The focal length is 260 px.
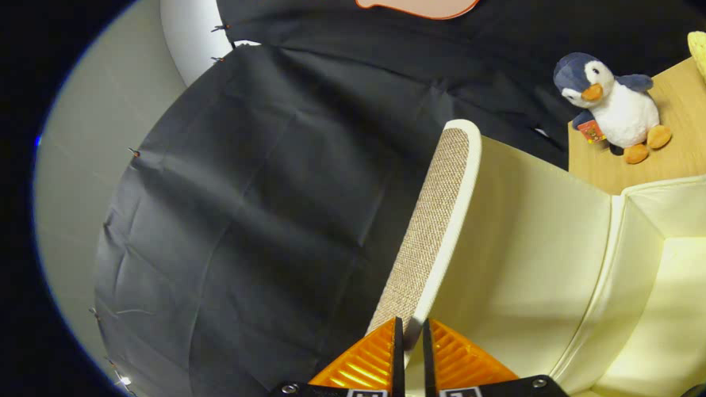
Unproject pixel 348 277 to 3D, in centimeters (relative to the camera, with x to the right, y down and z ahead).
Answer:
(-1.7, 22.6, 62.6)

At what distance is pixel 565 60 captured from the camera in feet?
0.825

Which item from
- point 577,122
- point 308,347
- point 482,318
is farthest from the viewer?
point 308,347

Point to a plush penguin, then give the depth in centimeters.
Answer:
(613, 108), 22.9 centimeters

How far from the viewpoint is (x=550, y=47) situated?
1.270 ft

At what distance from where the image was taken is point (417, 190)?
70.4 centimetres

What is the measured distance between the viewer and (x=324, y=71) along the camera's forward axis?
85.5cm

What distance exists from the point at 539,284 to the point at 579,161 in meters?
0.462

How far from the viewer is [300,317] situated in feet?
1.929

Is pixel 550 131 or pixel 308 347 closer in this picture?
pixel 308 347

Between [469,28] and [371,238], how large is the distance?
27.40 inches

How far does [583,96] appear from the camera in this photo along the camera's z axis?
0.243 meters

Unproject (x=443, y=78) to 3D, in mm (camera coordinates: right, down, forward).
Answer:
(265, -445, 712)

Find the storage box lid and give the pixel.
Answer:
[444,211]

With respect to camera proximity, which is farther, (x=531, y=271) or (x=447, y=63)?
(x=447, y=63)

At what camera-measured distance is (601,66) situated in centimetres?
19.1

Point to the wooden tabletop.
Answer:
(696,139)

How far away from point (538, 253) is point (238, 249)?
2.237 ft

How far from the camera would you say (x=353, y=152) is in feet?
2.436

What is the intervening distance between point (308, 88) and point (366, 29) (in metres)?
0.303
